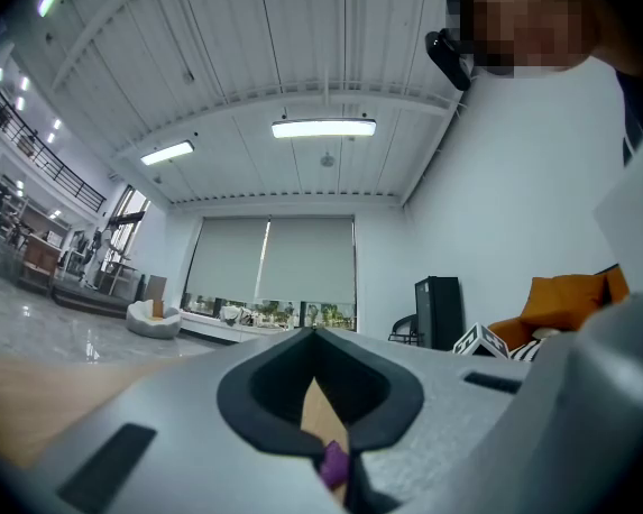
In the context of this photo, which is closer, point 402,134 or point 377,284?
point 402,134

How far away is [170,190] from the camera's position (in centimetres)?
291.8

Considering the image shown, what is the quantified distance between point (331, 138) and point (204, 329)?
147.91 inches

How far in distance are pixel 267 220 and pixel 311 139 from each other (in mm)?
1926

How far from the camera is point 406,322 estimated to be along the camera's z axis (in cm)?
253.4

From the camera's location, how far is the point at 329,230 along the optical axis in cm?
334.5

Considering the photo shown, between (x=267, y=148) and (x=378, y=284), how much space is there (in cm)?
288.6

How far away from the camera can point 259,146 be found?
86.18 inches

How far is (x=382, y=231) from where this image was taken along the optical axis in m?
3.19

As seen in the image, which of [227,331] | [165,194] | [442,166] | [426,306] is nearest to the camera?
[426,306]

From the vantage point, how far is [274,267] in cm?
313.0

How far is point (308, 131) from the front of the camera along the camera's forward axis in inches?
65.02

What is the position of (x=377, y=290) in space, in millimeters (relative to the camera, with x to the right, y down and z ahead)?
(967, 576, 2842)

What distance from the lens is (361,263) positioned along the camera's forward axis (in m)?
3.01

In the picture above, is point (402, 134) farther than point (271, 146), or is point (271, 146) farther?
point (271, 146)

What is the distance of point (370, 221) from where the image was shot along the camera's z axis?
10.712 ft

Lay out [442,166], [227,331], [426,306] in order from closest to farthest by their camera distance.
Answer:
[426,306], [442,166], [227,331]

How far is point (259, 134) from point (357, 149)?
4.813 feet

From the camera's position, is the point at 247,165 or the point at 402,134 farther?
the point at 247,165

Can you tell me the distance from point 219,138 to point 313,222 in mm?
2277

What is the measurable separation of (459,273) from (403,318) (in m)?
1.18

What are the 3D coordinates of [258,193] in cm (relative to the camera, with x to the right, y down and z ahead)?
(-131.9, -133.3, 327.3)

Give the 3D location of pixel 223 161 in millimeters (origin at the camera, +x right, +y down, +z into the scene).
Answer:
(-1672, -1643, 2387)
